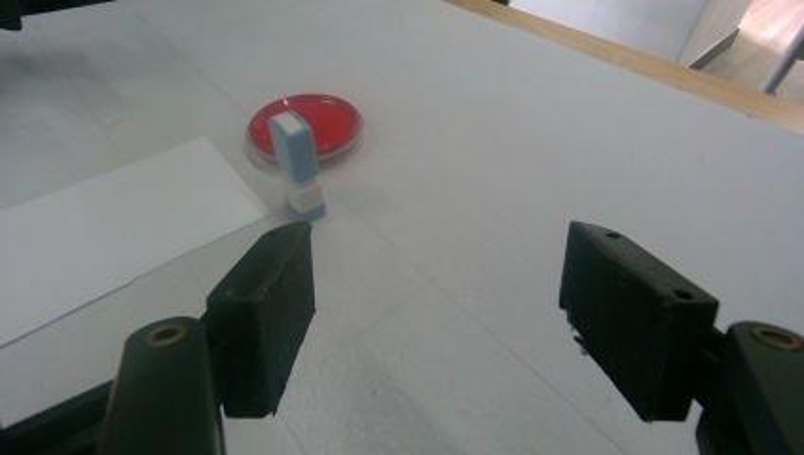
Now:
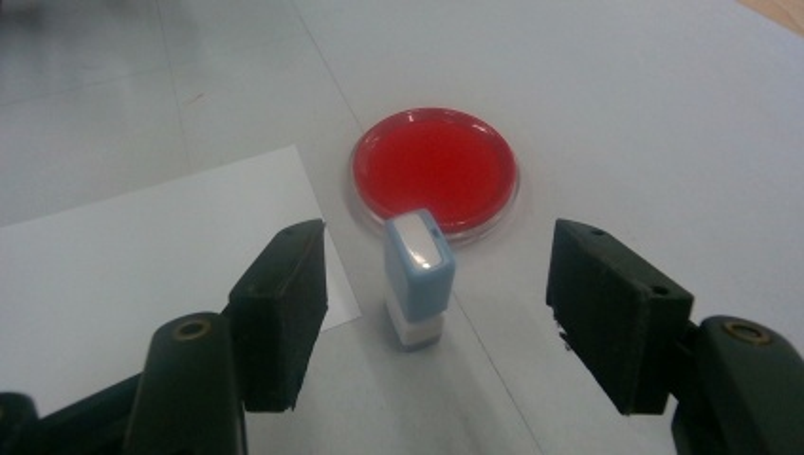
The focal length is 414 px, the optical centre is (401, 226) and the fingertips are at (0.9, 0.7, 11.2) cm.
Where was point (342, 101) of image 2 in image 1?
[233, 106]
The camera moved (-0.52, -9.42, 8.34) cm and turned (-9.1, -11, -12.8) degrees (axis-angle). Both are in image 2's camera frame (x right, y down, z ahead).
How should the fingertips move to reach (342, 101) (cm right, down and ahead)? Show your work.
Same point in image 1: (233, 106)
Lens distortion: small
Corrected for the turn = (233, 106) rotated by (9.1, 11, 12.8) degrees = (349, 13)
Shift in y = 13 - 101 = -88 px
Pixels from centre = 13 - 226 = -213 px
Depth = (focal length · move down - pixels from centre · move ahead) / shift = (414 · (-9.42) - (-213) · 8.34) / (-88) = (-3899.88 - (-1776.42)) / (-88) = -2123.46 / (-88) = 24.1 cm
Right of the camera = (x - centre x) · depth / focal length = (342 - 401) · 24.1 / 414 = -3.4 cm
Down from the camera = (y - centre y) · depth / focal length = (101 - 226) · 24.1 / 414 = -7.3 cm
From the fingertips = (right, down, depth) - fingertips = (-3.4, -7.3, 24.1) - (0.9, 0.7, 11.2) = (-4.3, -8.0, 12.9) cm
Between the fingers? no
